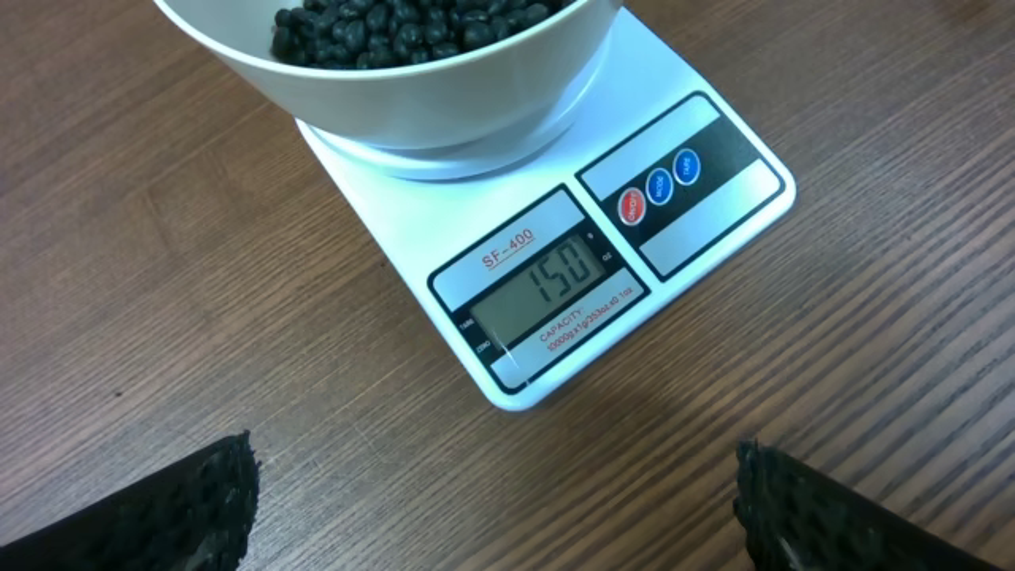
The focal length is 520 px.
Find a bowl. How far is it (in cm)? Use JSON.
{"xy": [438, 103], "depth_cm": 14.5}
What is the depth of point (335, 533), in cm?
19.3
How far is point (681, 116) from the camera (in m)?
0.21
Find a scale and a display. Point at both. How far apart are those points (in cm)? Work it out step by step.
Scale: pixel (547, 227), depth: about 20.2 cm
Display: pixel (565, 270), depth: about 19.8 cm
Offset across the image: about 1.8 cm
Depth offset = 20.2 - 19.8 = 0.4 cm
Total distance = sqrt(offset across the image^2 + depth offset^2) = sqrt(1.8^2 + 0.4^2) = 1.8 cm
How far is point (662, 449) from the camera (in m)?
0.20
